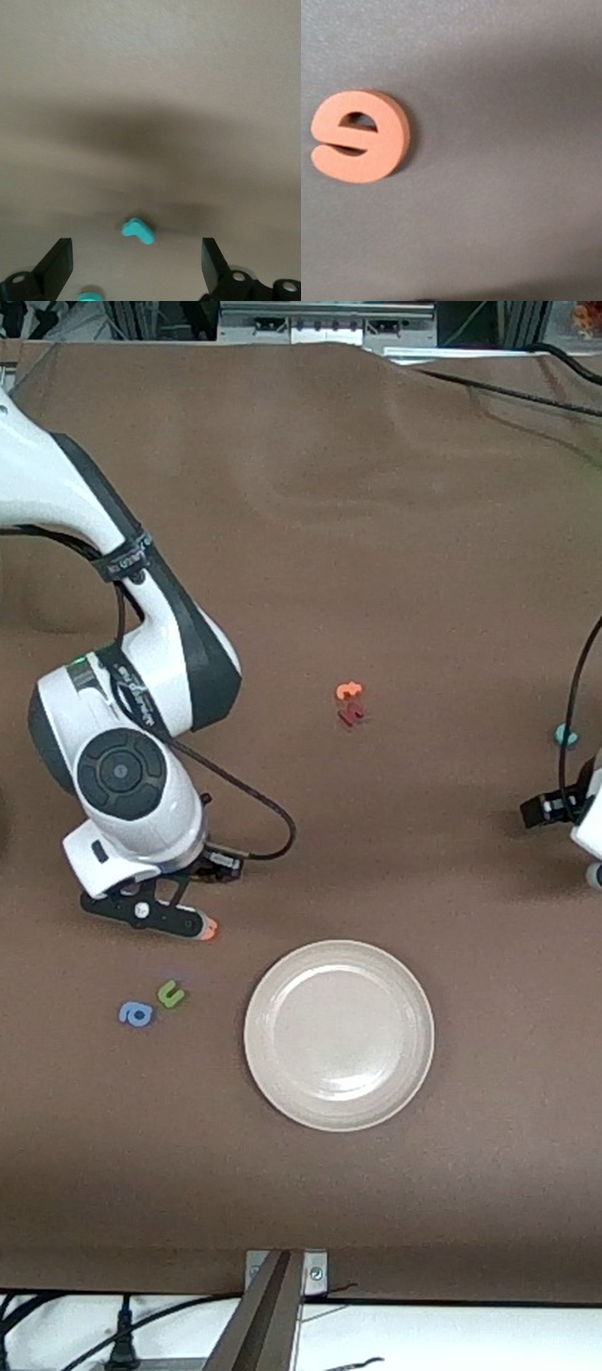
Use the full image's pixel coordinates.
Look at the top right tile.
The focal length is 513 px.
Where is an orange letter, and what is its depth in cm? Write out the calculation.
Pixel: (361, 137)
Endpoints: (313, 136), (411, 136)
Size in pixels = 411 - 313 = 98 px
Actual size: about 2.6 cm
Depth = focal length * actual size / size in pixels = 513 * 2.6 / 98 = 13.6 cm
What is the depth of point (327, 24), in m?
0.140
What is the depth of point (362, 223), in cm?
15.2
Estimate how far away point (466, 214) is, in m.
0.151
